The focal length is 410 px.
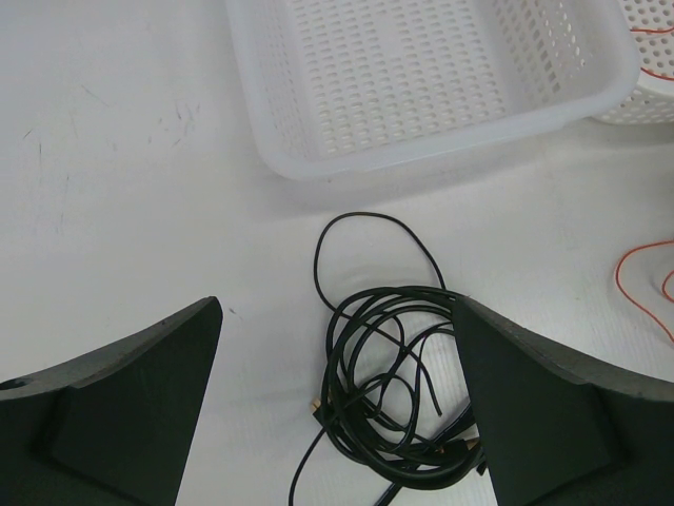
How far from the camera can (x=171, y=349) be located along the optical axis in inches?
4.22

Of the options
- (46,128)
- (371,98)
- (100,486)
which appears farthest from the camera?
(46,128)

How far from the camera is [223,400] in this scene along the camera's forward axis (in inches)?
13.64

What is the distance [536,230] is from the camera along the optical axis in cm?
35.8

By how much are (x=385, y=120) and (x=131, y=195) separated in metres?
0.25

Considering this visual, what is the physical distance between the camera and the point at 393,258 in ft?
1.19

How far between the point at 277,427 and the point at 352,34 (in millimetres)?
374

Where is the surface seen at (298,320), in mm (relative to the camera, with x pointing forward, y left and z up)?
(356, 35, -53)

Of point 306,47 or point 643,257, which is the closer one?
point 643,257

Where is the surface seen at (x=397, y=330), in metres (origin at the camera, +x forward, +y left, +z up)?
(0.346, -0.049, -0.059)

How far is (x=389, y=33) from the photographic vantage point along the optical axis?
405 mm

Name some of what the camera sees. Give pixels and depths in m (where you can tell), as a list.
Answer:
- coiled thin black cable [335, 364]
- white perforated plastic basket [442, 148]: 0.273 m
- black coil [342, 422]: 0.309 m

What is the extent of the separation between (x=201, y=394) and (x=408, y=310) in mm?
231

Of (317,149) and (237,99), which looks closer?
(317,149)

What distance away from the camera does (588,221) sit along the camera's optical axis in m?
0.36

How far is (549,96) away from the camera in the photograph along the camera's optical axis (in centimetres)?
34.0

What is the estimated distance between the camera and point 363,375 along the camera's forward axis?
340 millimetres

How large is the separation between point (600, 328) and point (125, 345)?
35.9 centimetres
